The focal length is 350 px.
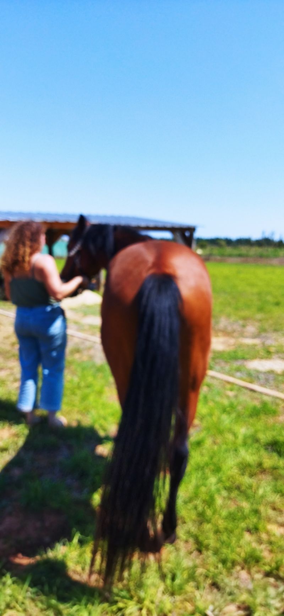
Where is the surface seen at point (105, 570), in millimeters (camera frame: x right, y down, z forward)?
(-172, 1241, 1635)

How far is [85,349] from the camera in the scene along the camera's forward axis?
596 cm

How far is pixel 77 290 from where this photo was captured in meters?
2.97

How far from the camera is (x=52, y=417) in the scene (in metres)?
3.26

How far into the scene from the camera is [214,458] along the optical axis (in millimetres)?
2766

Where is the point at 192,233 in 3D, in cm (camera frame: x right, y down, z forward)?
(188, -274, 1275)

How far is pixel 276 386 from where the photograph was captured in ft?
15.0

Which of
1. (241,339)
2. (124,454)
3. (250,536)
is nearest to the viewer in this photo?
(124,454)

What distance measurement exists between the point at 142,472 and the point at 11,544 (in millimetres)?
1083

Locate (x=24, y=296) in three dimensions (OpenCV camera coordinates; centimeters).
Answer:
(-96, -10, 281)

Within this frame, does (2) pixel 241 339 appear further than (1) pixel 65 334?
Yes

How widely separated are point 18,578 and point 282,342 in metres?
6.10

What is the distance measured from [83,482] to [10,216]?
9.48 m

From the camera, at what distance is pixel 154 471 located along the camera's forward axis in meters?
1.60

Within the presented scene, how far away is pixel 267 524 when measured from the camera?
2.19m

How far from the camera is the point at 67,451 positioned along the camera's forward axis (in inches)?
116

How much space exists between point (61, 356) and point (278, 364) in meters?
3.84

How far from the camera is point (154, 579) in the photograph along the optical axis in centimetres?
177

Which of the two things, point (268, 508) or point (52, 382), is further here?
point (52, 382)

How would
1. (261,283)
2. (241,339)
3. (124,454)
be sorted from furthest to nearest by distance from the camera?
(261,283), (241,339), (124,454)

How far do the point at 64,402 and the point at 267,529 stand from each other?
7.81ft

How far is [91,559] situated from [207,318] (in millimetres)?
1325

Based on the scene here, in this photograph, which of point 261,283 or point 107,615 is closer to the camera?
point 107,615
